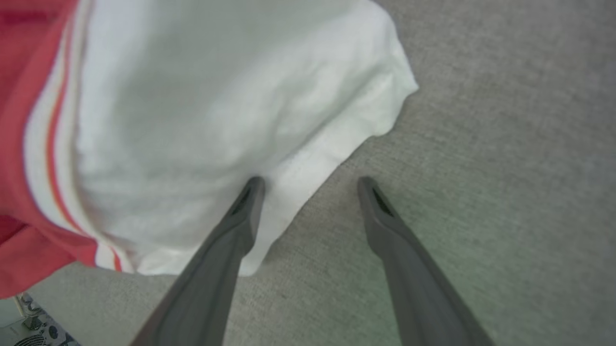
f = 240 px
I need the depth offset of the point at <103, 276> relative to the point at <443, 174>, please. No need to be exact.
39 mm farther.
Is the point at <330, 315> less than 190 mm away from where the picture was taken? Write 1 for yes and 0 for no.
1
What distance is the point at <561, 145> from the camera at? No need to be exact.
Somewhere near 83 mm.
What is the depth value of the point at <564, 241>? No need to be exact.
Approximately 83 mm.
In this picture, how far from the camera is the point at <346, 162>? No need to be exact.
It's roughly 97 mm from the lens.
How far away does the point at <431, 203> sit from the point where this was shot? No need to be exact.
Roughly 91 mm.
